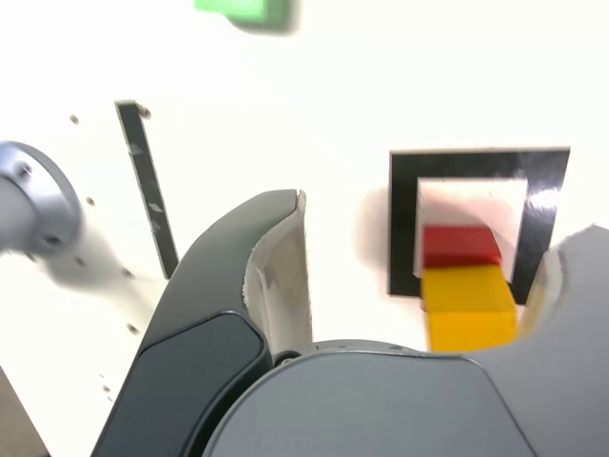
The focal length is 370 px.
Nearer to camera: the yellow cube at (472, 306), or point (63, 168)?
The yellow cube at (472, 306).
Let me check the distance from point (53, 307) to the red cube at (460, 244). Answer in millimeters.
Approximately 395 mm.
How far does the camera sit from point (24, 193) (millimeters)?
Approximately 293 mm.
Roughly how far is point (24, 193) from the black strip at (148, 200) in the actual scene (millimeters)?
Approximately 101 mm.
distance from camera to the red cube at (460, 244) (millimeters)?
Approximately 216 mm.
Which is farther from the spot the photo was taken from, point (53, 307) or the black strip at (148, 200)?
Point (53, 307).
Check whether the distance from the camera to point (108, 17) is below 100 mm. (yes/no)
No.
